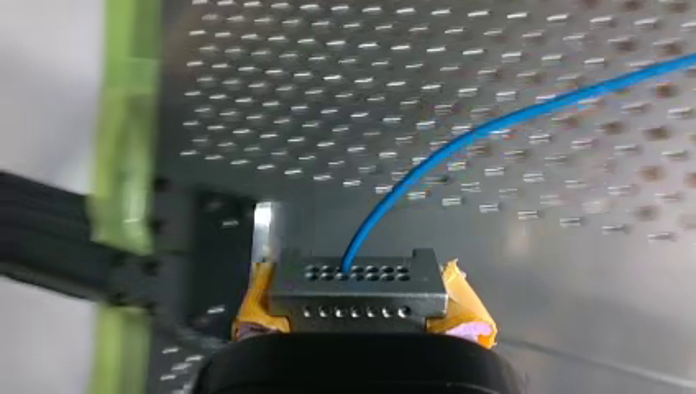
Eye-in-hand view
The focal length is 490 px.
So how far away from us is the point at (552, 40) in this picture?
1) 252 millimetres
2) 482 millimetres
1
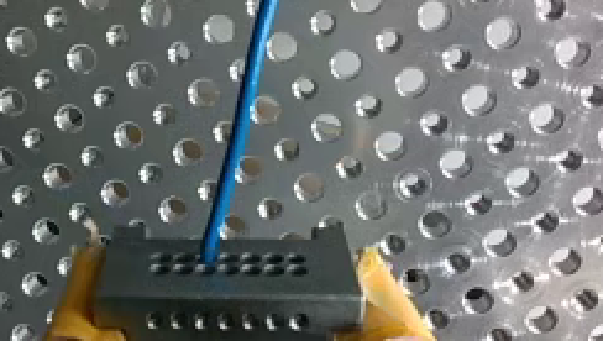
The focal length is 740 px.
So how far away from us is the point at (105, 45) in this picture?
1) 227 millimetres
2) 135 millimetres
1
